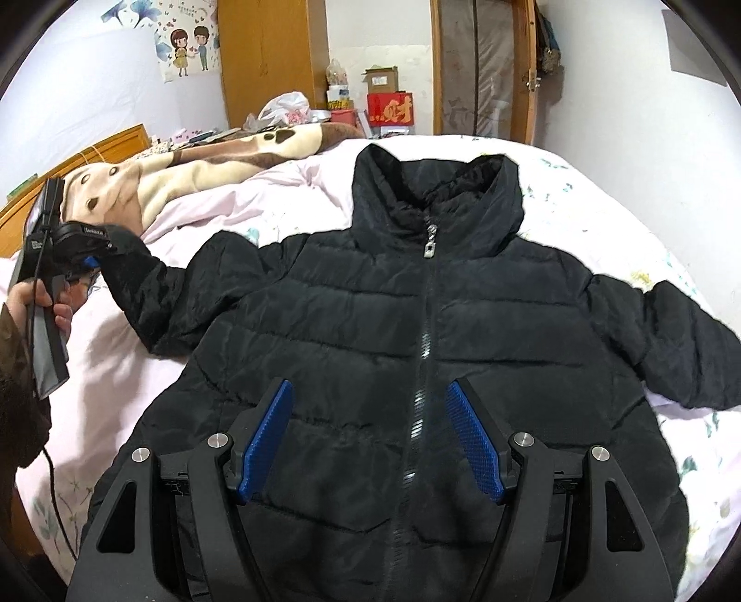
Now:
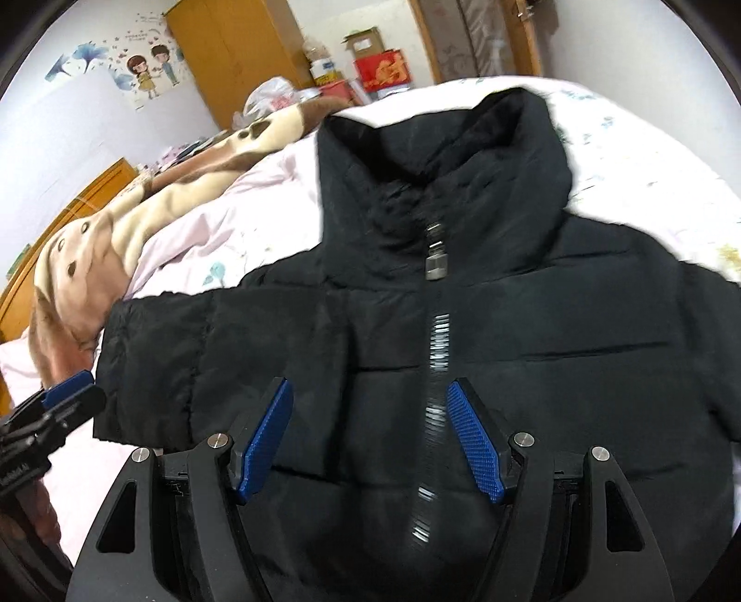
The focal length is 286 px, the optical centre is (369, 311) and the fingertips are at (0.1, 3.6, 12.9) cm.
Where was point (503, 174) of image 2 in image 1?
[478, 206]
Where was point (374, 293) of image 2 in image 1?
[391, 257]
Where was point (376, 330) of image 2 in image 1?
[387, 280]
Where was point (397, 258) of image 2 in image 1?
[405, 241]
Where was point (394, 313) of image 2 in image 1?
[401, 270]
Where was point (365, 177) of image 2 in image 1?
[391, 191]
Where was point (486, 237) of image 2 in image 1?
[462, 238]
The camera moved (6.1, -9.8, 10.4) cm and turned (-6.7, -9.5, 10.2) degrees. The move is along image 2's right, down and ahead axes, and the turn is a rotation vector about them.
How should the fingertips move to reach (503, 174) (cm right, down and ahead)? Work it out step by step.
In image 1: (478, 206)
Lens distortion: noticeable, but triangulation still works here
Corrected for the turn = (478, 206) rotated by (6.7, 9.5, -10.2) degrees = (518, 131)
Shift in y = 131 - 174 = -43 px
Pixels from centre = 131 - 311 = -180 px
Depth = (focal length × move down - pixels from centre × move ahead) / shift = (286 × (-9.8) - (-180) × 10.4) / (-43) = (-2802.8 - (-1872)) / (-43) = -930.8 / (-43) = 21.6 cm
Right of the camera ≈ 12.1 cm
Down from the camera ≈ -12.3 cm
From the fingertips = (right, down, depth) - fingertips = (12.1, -12.3, 21.6) - (0.1, 3.6, 12.9) = (12.0, -15.9, 8.7) cm
Would the fingertips close on that exact spot? no
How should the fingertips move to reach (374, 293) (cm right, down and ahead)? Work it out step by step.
In image 1: (391, 257)
Lens distortion: small
Corrected for the turn = (391, 257) rotated by (6.7, 9.5, -10.2) degrees = (427, 212)
Shift in y = 212 - 293 = -81 px
Pixels from centre = 212 - 311 = -99 px
Depth = (focal length × move down - pixels from centre × move ahead) / shift = (286 × (-9.8) - (-99) × 10.4) / (-81) = (-2802.8 - (-1029.6)) / (-81) = -1773.2 / (-81) = 21.9 cm
Right of the camera = (x - centre x) × depth / focal length = (374 - 369) × 21.9 / 286 = 0.4 cm
Down from the camera = (y - centre y) × depth / focal length = (293 - 311) × 21.9 / 286 = -1.4 cm
From the fingertips = (right, down, depth) - fingertips = (0.4, -1.4, 21.9) - (0.1, 3.6, 12.9) = (0.3, -5.0, 9.0) cm
Would the fingertips close on that exact spot? no
